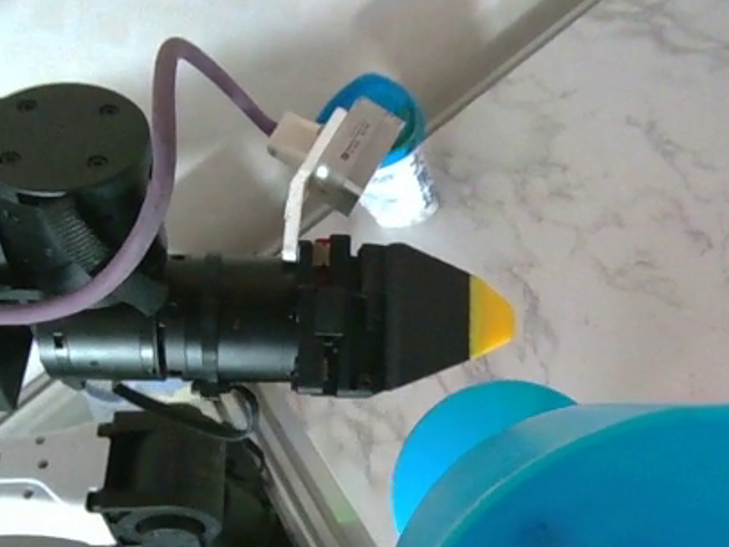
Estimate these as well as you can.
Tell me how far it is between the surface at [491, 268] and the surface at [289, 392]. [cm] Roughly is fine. Close to 20 centimeters.
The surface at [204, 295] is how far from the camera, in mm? 292 millimeters or so.
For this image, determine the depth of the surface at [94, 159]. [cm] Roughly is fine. Close to 24 centimeters.
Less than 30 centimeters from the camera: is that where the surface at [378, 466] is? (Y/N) N
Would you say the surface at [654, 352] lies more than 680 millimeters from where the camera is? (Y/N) N
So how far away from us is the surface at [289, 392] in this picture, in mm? 592 millimeters from the camera.
